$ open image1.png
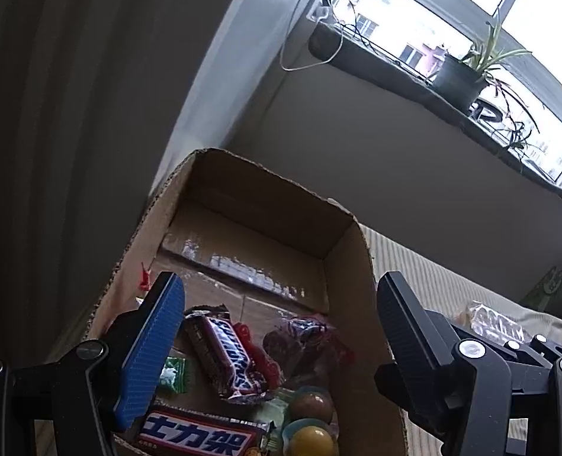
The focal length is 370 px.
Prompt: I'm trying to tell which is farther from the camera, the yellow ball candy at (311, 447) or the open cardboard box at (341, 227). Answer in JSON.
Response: {"estimate": "open cardboard box"}

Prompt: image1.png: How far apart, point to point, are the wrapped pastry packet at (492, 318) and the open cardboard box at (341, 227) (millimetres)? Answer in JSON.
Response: {"estimate_mm": 233}

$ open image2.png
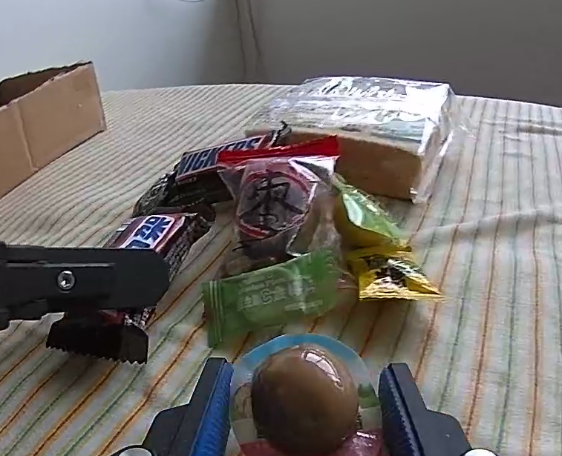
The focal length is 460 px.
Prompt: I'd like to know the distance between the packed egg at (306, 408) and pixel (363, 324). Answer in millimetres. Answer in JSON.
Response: {"estimate_mm": 56}

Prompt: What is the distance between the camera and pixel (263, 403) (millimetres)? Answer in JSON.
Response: {"estimate_mm": 99}

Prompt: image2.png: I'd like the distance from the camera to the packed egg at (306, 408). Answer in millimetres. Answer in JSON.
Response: {"estimate_mm": 96}

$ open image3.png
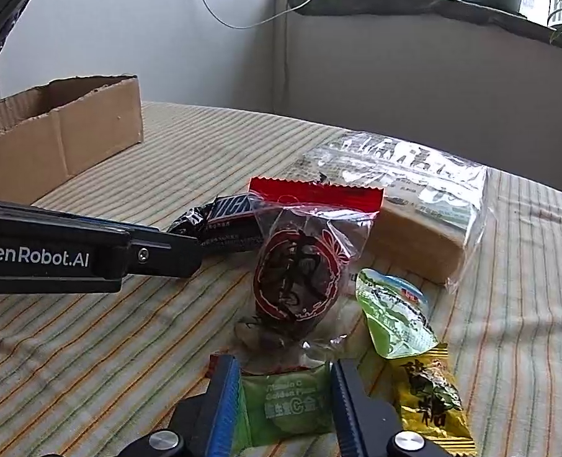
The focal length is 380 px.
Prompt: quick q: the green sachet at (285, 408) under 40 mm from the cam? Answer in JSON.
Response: {"estimate": false}

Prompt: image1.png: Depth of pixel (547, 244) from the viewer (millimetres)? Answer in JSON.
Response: {"estimate_mm": 930}

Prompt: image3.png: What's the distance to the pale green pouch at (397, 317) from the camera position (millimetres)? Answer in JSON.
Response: {"estimate_mm": 128}

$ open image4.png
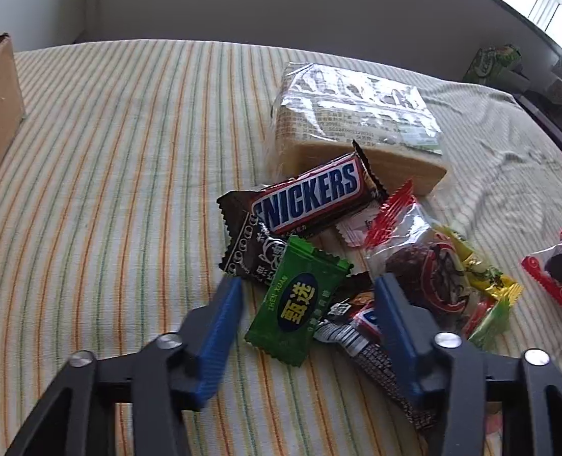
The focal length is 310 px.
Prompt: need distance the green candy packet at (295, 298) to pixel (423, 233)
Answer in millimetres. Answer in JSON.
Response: {"estimate_mm": 62}

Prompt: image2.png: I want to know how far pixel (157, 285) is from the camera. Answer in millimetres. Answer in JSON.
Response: {"estimate_mm": 142}

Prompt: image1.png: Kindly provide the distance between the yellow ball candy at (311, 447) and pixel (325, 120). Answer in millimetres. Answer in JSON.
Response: {"estimate_mm": 743}

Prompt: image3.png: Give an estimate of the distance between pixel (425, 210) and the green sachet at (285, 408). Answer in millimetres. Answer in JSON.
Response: {"estimate_mm": 118}

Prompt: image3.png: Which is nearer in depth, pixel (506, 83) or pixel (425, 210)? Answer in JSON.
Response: {"estimate": "pixel (425, 210)"}

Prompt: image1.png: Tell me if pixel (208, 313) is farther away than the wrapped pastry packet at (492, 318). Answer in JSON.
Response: {"estimate": false}

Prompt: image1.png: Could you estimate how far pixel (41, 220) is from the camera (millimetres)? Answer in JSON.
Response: {"estimate_mm": 260}

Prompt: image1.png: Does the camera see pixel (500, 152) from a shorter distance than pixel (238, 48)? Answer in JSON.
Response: {"estimate": false}

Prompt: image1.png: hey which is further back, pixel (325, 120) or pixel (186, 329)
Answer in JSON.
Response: {"estimate": "pixel (325, 120)"}

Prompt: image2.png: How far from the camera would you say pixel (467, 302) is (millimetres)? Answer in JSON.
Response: {"estimate_mm": 150}

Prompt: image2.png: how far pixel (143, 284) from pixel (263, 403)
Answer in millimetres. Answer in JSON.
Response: {"estimate_mm": 60}

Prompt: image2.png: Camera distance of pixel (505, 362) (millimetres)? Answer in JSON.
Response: {"estimate_mm": 124}

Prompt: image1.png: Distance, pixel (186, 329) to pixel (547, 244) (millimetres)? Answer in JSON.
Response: {"estimate_mm": 1143}

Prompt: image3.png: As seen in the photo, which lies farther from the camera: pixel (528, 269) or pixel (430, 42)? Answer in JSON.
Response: {"estimate": "pixel (430, 42)"}

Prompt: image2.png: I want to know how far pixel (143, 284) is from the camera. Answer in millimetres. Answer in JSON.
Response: {"estimate_mm": 138}

